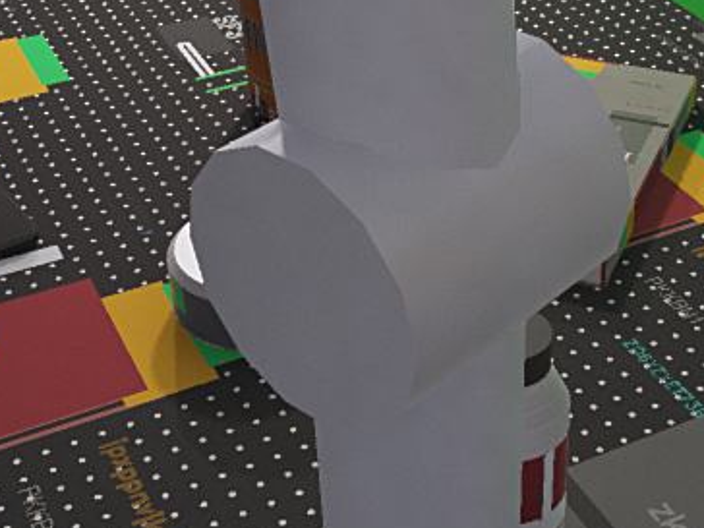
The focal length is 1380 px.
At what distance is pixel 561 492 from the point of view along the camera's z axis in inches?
20.02

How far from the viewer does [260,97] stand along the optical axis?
798 mm

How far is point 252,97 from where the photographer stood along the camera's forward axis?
0.809m

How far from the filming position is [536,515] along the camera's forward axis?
1.649 ft

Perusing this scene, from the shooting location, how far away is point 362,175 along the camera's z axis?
0.313 metres

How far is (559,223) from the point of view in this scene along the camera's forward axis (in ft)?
1.119

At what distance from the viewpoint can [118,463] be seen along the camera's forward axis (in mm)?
582

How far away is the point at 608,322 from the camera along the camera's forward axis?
2.102ft

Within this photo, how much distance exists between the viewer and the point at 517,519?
409mm
